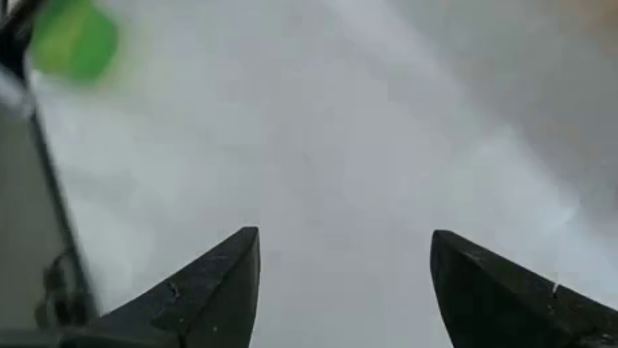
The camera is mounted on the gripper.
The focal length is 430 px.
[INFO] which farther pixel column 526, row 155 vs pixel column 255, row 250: Pixel column 526, row 155.
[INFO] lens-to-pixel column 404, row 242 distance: 35.4 cm.
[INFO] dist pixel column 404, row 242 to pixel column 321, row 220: 7.6 cm.
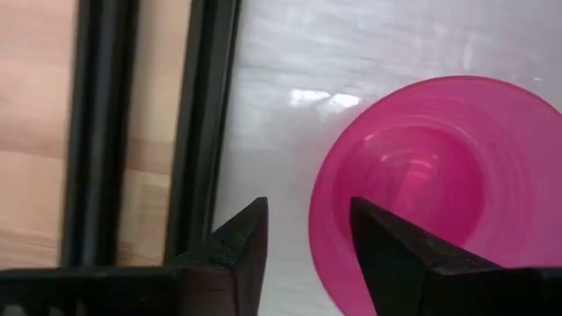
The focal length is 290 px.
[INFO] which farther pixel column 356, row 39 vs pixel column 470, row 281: Pixel column 356, row 39.
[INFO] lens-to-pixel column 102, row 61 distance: 14.7 cm.
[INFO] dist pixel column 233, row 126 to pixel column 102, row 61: 7.6 cm.
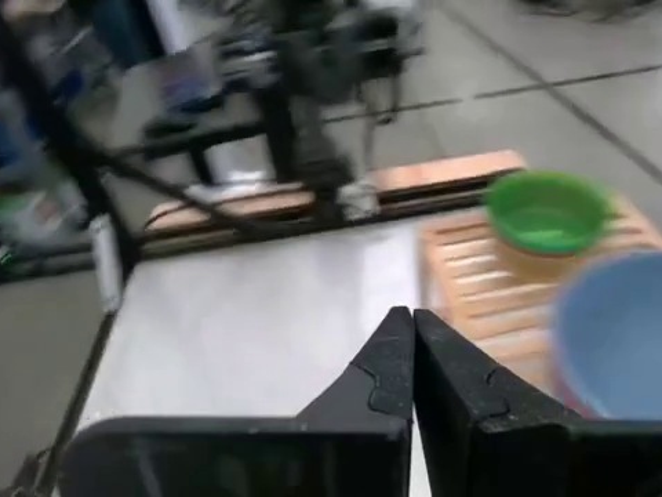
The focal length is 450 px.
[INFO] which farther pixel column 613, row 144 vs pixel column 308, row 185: Pixel column 613, row 144.
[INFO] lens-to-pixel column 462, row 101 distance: 286.5 cm.
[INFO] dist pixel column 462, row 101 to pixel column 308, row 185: 240.7 cm.
